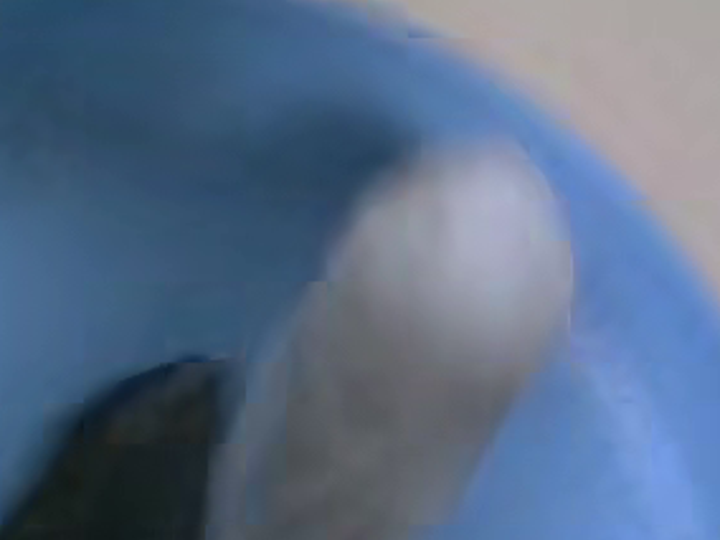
Input: How far does the surface at [685, 368] lie from the point of view of this shot?
Output: Approximately 16.8 cm
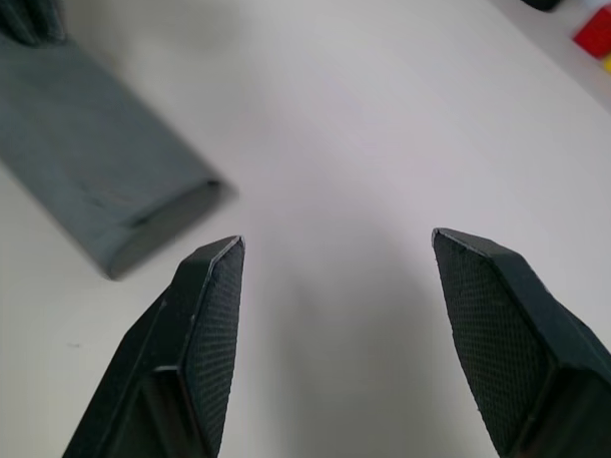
Input: How far does the surface at [451, 310] lie from the point of view of this shot?
Output: Approximately 9.2 cm
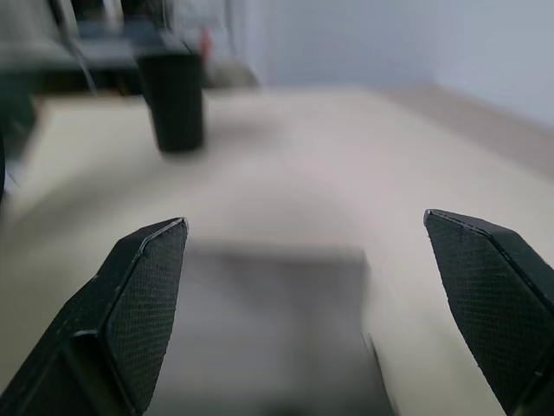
Input: How far does the surface at [511, 378] lie from the point of view of this shot?
Output: Approximately 6.5 cm
